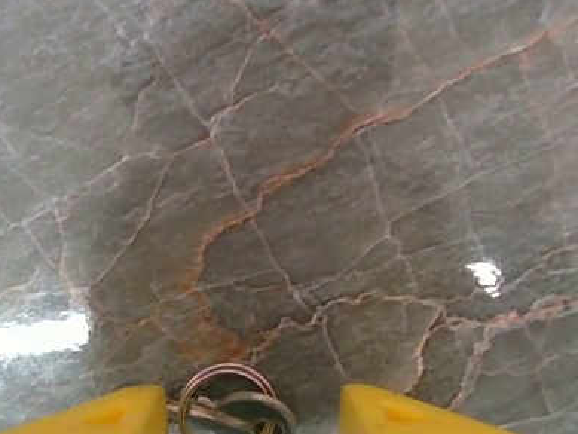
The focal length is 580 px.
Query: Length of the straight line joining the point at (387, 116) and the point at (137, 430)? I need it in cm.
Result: about 5.4cm
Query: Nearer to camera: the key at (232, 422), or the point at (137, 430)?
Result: the point at (137, 430)
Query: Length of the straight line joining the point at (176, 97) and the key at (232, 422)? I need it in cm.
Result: about 5.4cm
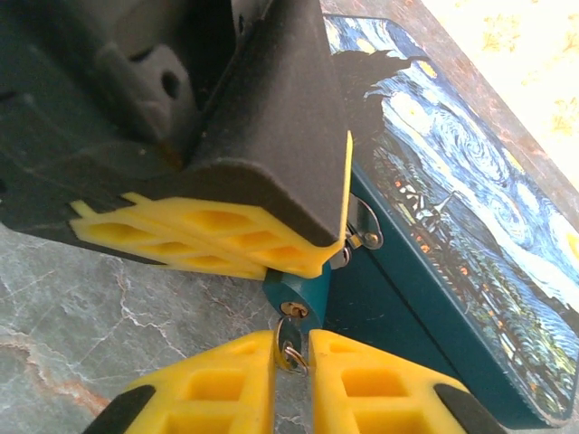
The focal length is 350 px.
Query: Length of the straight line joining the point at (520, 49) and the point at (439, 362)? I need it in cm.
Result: about 48.9cm
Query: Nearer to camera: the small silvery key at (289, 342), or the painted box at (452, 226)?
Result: the small silvery key
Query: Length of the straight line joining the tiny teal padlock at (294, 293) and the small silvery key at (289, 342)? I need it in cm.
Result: about 1.3cm
